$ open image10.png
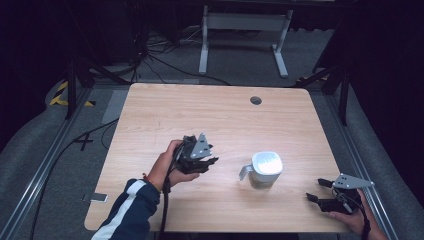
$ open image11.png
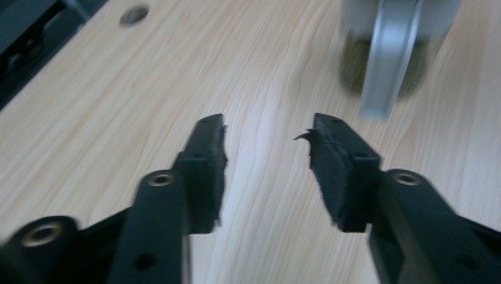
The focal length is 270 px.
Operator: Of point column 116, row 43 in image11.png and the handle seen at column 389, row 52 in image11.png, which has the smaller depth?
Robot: The handle seen at column 389, row 52 in image11.png.
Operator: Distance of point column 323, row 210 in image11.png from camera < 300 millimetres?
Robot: Yes.
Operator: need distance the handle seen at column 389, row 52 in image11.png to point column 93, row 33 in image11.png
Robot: 432 millimetres.
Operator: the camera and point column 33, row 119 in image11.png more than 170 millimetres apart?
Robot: Yes.
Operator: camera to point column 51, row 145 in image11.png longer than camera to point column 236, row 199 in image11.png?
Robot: Yes.
